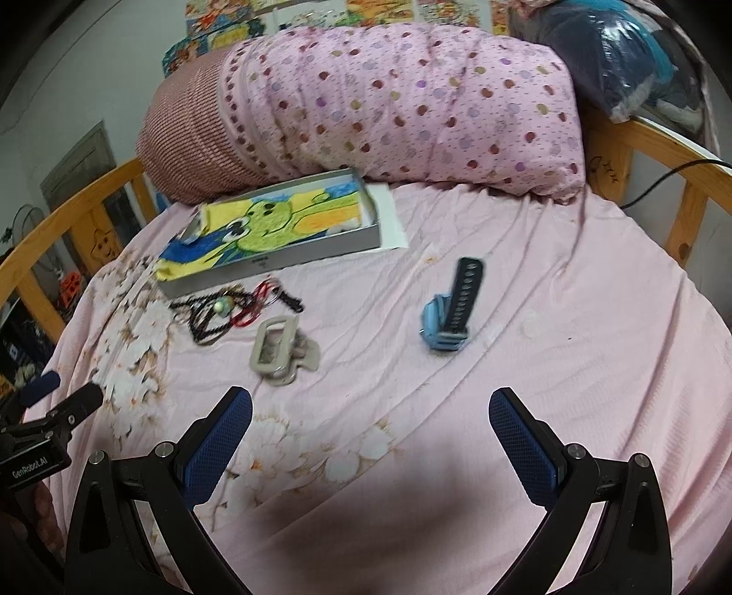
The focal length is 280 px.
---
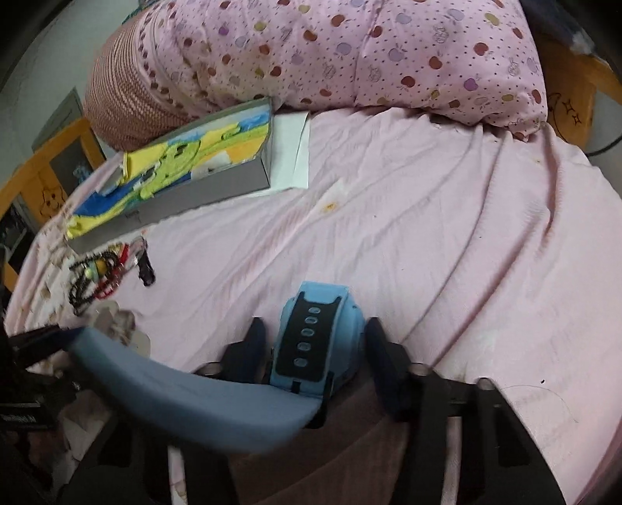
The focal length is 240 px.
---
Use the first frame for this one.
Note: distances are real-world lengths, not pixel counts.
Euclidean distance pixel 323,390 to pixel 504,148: 0.441 metres
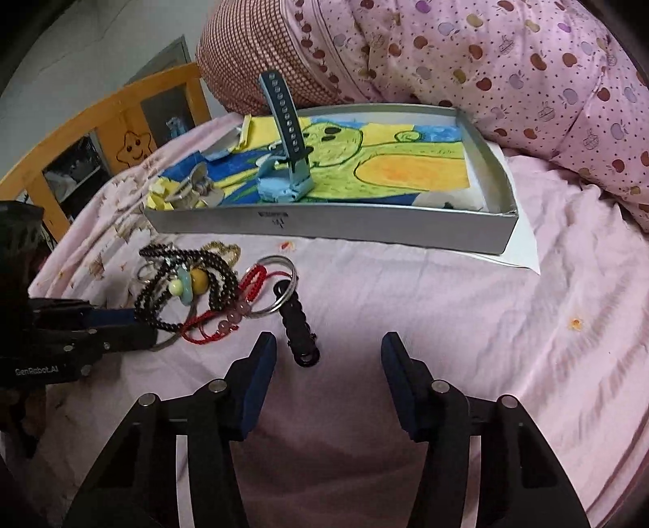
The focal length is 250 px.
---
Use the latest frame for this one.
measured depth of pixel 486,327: 0.110 metres
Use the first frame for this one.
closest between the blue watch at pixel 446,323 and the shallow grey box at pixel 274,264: The blue watch
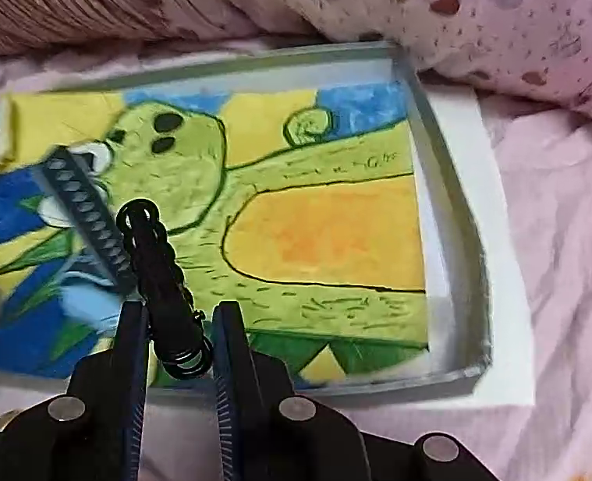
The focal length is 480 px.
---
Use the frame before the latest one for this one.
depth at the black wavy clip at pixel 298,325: 0.130 metres
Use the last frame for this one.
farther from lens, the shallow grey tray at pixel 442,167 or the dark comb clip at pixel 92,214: The shallow grey tray
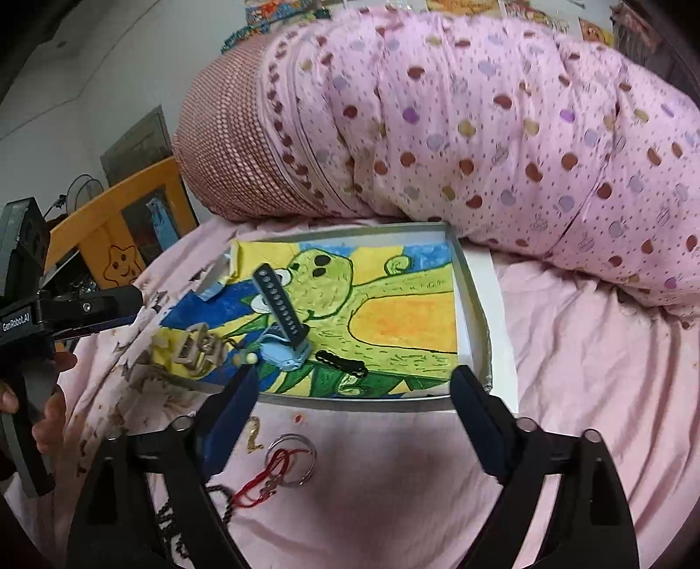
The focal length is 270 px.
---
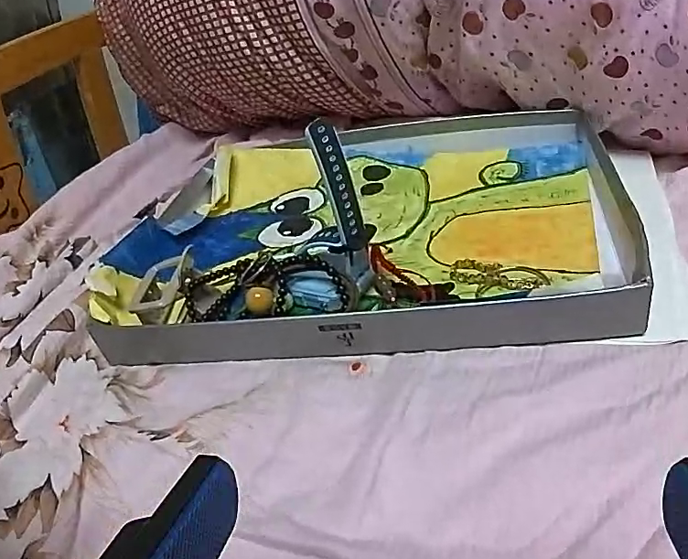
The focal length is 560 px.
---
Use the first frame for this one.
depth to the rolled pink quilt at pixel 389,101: 0.378 metres
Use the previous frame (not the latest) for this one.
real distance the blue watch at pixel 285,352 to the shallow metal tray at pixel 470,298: 0.191 metres
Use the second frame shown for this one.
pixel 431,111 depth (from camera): 0.260 metres
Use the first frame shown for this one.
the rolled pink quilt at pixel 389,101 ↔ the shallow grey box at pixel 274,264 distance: 0.332 metres
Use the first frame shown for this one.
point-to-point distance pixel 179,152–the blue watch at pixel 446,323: 0.648 metres
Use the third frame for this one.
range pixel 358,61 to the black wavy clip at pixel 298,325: 0.367 metres
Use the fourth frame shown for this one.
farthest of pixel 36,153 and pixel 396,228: Pixel 36,153
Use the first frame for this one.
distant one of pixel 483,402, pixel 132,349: Pixel 132,349
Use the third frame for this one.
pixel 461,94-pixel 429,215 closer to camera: Pixel 429,215
